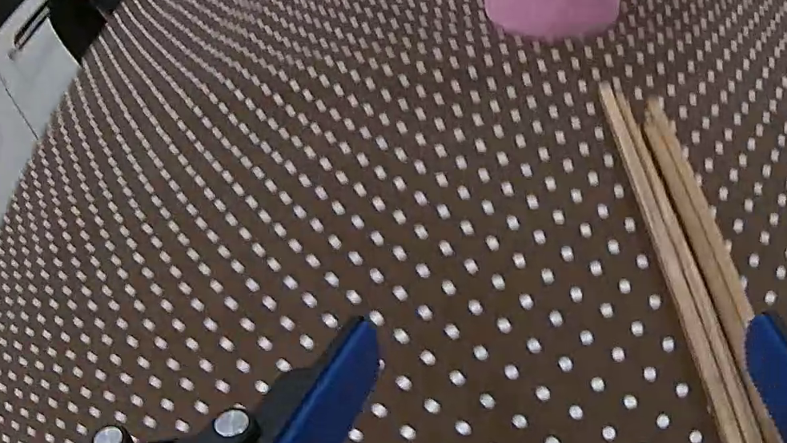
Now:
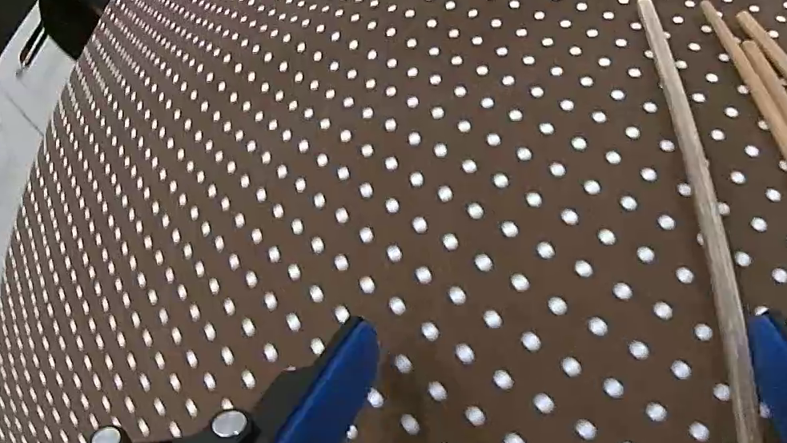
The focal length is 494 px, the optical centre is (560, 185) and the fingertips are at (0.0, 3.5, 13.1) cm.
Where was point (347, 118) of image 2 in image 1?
[332, 153]
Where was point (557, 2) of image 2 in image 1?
[507, 72]
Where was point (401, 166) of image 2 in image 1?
[375, 195]
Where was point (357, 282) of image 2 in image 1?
[345, 294]
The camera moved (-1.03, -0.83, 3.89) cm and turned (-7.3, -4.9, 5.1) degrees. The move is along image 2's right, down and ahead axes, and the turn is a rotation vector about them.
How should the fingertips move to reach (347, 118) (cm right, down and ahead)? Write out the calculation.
In image 1: (332, 153)
Lens distortion: too large to triangulate
Depth: about 16.3 cm
Right of the camera: about -7.6 cm
Down from the camera: about -2.4 cm
Offset = (right, down, depth) - fingertips = (-7.6, -2.4, 16.3) - (0.0, 3.5, 13.1) = (-7.6, -5.9, 3.2) cm
Between the fingers? no
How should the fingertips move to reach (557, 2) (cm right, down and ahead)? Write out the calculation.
In image 1: (507, 72)
Lens distortion: small
With the camera's turn undone = (507, 72) rotated by (7.3, 4.9, -5.1) degrees = (535, 8)
Parallax in x = 535 - 557 = -22 px
Pixels from centre = 535 - 560 = -25 px
Depth = (focal length * move right - pixels from centre * move ahead) / parallax = (494 * (-1.03) - (-25) * 3.89) / (-22) = (-508.82 - (-97.25)) / (-22) = -411.57 / (-22) = 18.7 cm
Right of the camera: about -0.1 cm
Down from the camera: about -7.3 cm
Offset = (right, down, depth) - fingertips = (-0.1, -7.3, 18.7) - (0.0, 3.5, 13.1) = (-0.1, -10.8, 5.6) cm
Between the fingers? no
